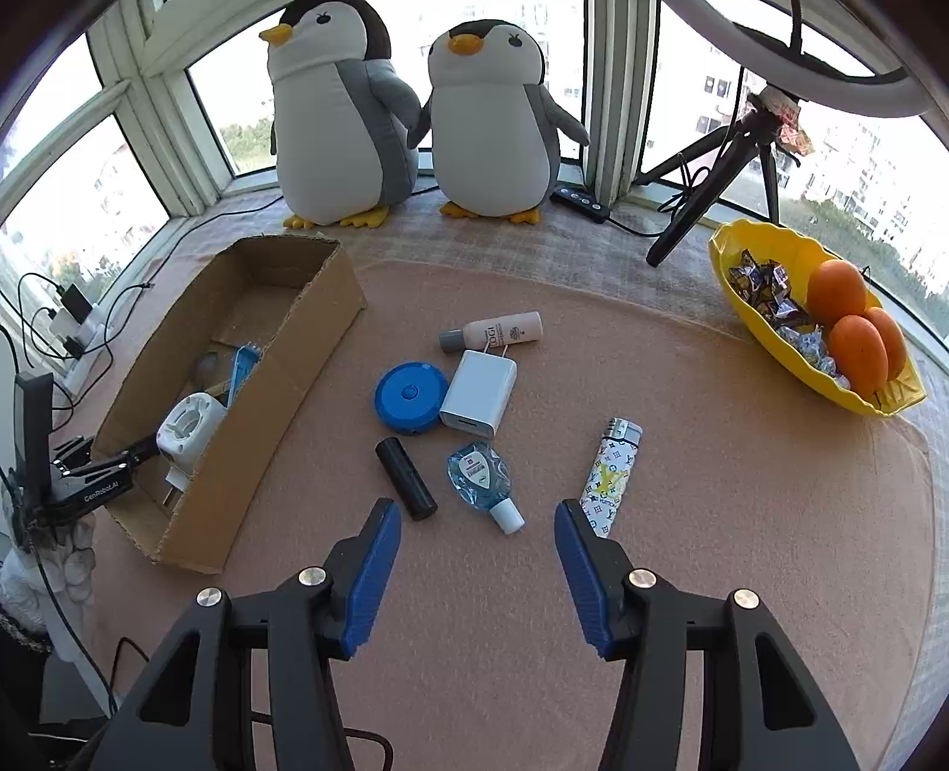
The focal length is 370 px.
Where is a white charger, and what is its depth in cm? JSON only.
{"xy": [479, 392], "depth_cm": 22.1}
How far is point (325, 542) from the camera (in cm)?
20.6
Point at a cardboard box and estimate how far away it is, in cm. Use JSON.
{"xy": [288, 295], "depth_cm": 30.8}
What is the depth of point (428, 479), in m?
0.221
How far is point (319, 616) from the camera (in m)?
0.066
